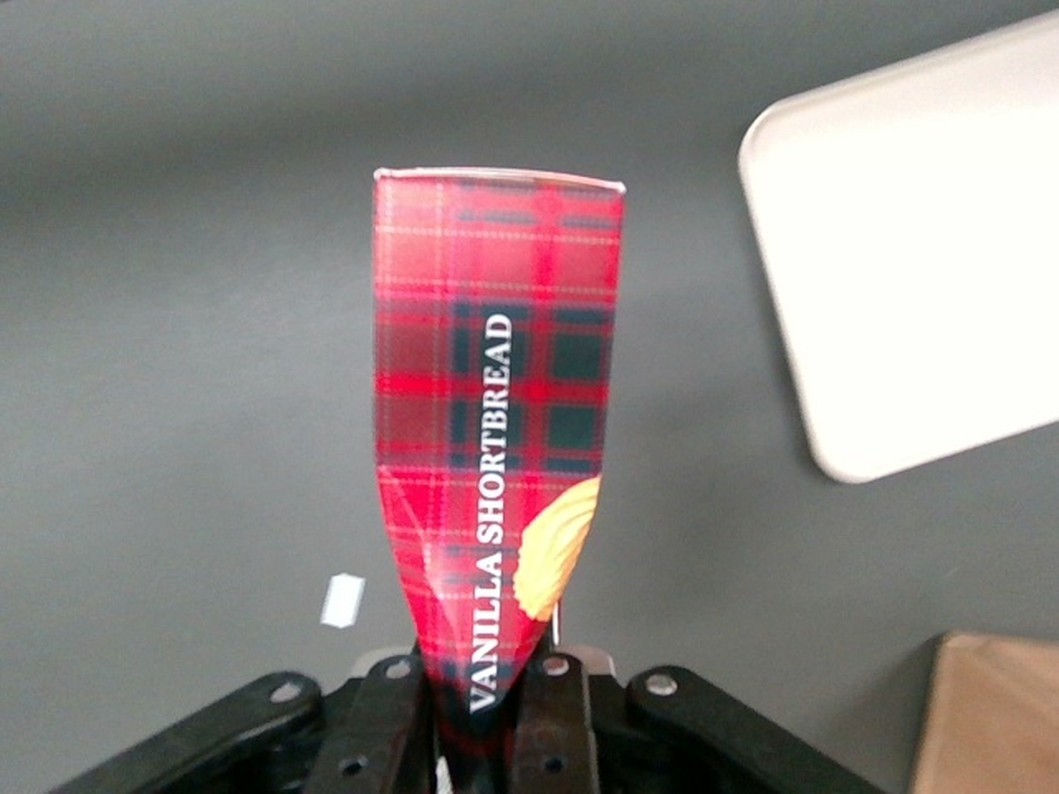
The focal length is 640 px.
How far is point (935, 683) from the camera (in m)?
0.48
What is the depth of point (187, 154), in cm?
42.1
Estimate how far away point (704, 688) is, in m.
0.11
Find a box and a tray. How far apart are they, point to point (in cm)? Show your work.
Box: at (495, 414), depth ≈ 10.9 cm
Tray: at (929, 234), depth ≈ 44.3 cm
Difference across the image ≈ 30.6 cm
Depth difference = 44.3 − 10.9 = 33.4 cm
Total distance = √(difference across the image² + depth difference²) = √(30.6² + 33.4²) = 45.3 cm
